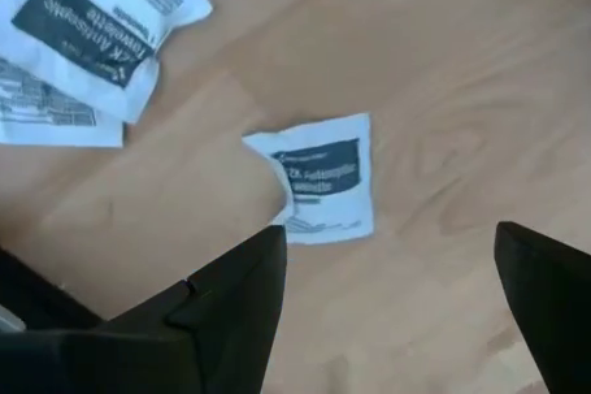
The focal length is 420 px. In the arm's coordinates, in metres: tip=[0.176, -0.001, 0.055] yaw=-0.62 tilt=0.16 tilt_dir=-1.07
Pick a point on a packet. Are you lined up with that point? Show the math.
Packet: at (316, 177)
Where the gripper would land: (352, 149)
Error right in the image ≈ -0.014 m
Error up in the image ≈ -0.011 m
Image right, in the arm's axes = (cos(yaw), sin(yaw)) = (cos(-0.62), sin(-0.62)) = (0.814, -0.581)
Image up, in the arm's axes = (-sin(yaw), cos(yaw)) = (0.581, 0.814)
Move = error right * image right + error up * image up = -0.014 * (0.814, -0.581) + (-0.011) * (0.581, 0.814) = (-0.018, -0.001) m
New position = tip + move = (0.176, -0.001) + (-0.018, -0.001) = (0.158, -0.002) m
Length of the move = sqrt((-0.018)^2 + (-0.001)^2) = 0.018 m
Lined up (within 0.02 m)? 0.018 < 0.02, so yes
